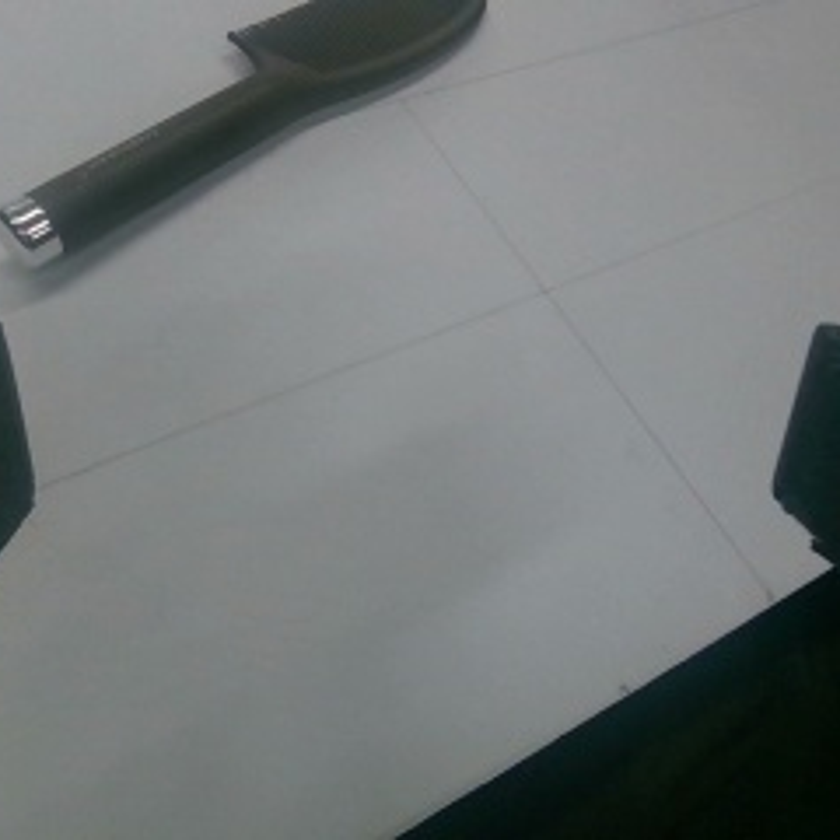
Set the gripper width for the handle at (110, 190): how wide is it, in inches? about 0.8 inches
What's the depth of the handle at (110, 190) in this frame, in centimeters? about 21.7 centimeters
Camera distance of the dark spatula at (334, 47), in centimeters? about 26.9 centimeters
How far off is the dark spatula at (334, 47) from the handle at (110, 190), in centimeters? about 10.5 centimeters
